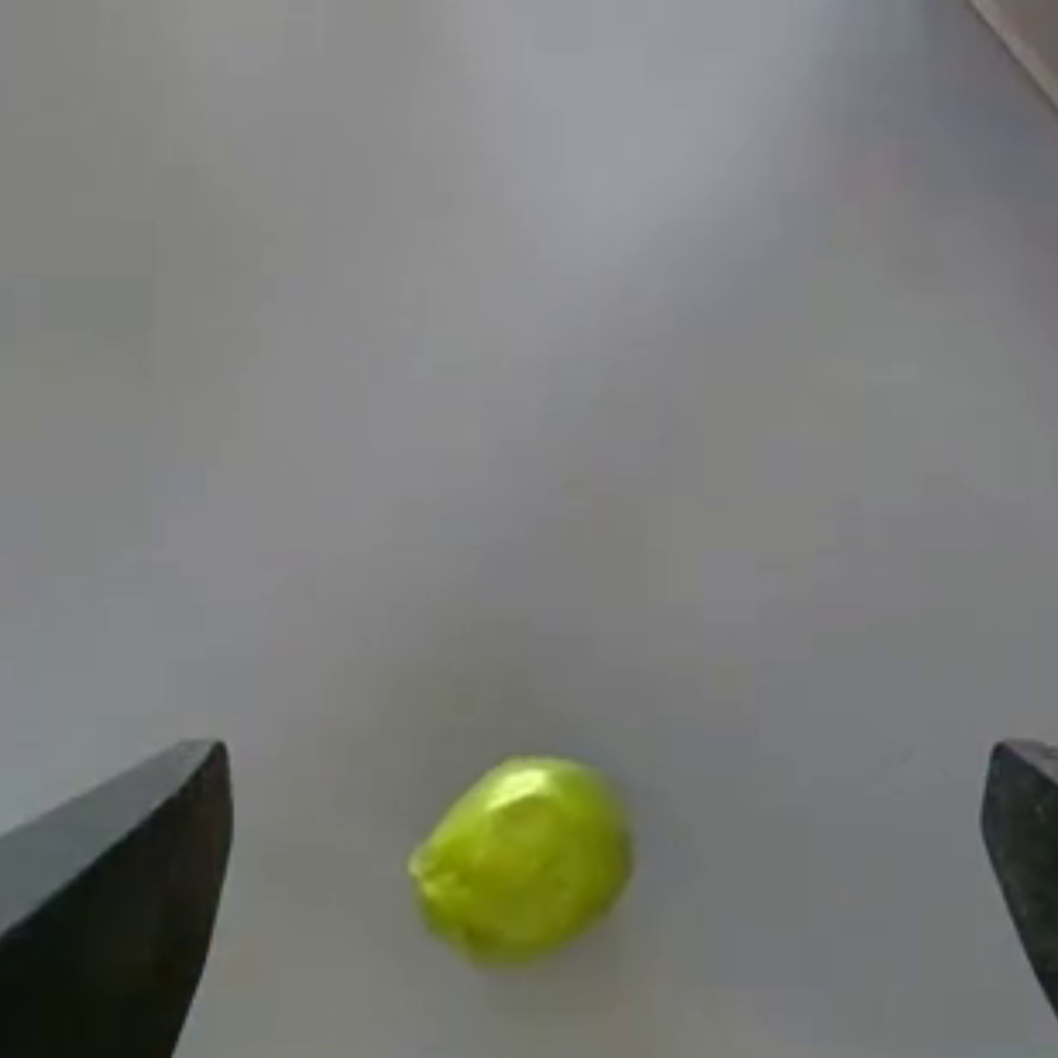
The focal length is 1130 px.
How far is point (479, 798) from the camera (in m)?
0.259
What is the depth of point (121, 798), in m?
0.091
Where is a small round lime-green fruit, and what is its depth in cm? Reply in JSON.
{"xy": [523, 860], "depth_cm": 25.0}
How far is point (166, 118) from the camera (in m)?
0.319
